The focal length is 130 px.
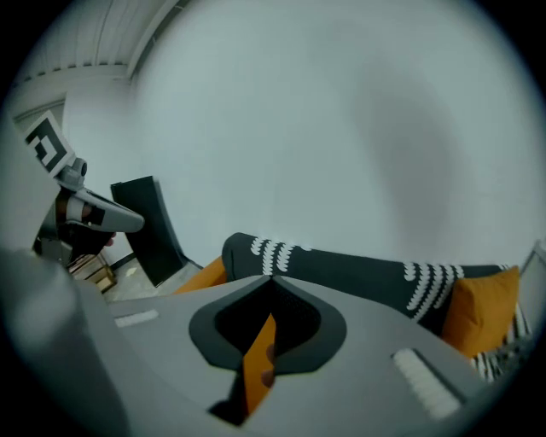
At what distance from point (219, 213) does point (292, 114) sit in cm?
56.4

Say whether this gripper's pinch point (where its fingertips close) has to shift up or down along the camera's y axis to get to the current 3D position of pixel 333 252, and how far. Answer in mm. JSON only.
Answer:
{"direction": "down", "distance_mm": 82}

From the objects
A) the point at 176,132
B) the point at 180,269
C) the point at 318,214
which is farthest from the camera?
the point at 180,269

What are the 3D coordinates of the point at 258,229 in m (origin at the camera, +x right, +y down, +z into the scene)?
(-0.075, 0.059, 0.572)

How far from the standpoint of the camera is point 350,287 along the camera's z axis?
0.387 meters

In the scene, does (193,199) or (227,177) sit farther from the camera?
(193,199)

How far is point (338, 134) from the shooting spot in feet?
1.002

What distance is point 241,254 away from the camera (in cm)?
58.5

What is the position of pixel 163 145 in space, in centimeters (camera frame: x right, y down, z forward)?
(-84.0, -53.0, 72.2)

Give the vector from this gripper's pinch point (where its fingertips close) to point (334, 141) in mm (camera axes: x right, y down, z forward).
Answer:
(176, -264, 210)

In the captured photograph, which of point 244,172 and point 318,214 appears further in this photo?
point 244,172

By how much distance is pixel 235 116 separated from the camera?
41.6 centimetres

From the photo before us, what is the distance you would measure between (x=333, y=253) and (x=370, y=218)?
0.182 meters

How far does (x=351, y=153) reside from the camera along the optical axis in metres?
0.309

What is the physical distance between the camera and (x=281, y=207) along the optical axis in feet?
1.568

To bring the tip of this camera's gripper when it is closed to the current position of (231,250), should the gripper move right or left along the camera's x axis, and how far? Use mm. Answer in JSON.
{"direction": "left", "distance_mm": 210}

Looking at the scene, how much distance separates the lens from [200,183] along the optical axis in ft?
2.125

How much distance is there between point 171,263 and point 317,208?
1543 millimetres

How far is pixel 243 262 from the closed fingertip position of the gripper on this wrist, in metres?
0.518

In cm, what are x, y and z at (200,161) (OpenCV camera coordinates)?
(-38.2, -28.0, 58.7)

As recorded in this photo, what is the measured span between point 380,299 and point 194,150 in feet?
3.437

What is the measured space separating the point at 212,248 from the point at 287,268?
2.030ft

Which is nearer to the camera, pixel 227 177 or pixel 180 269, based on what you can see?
pixel 227 177

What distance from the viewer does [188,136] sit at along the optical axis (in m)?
0.566

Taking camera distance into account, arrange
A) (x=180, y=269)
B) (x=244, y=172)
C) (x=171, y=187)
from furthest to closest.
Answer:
1. (x=180, y=269)
2. (x=171, y=187)
3. (x=244, y=172)

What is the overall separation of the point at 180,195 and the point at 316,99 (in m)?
0.981

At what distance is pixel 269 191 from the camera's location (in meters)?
0.476
